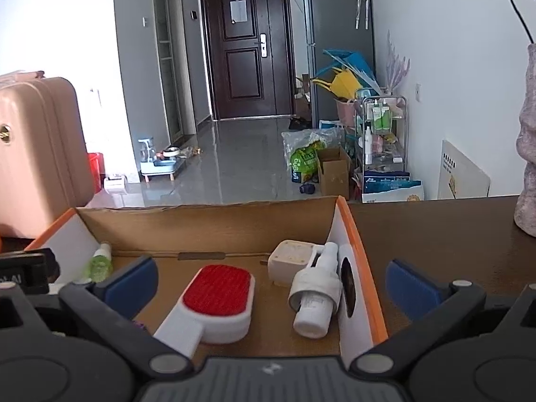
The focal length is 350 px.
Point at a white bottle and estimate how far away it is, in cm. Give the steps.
Pixel: (367, 134)
Edge pixels: (368, 123), (368, 165)
Size in the image = 165 - 123 = 42 px
True size ≈ 23.4 cm
Distance = focal length · true size / size in the image = 350 · 23.4 / 42 = 195.0 cm
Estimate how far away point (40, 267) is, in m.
0.144
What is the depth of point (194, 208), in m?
0.384
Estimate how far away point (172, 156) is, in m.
2.968
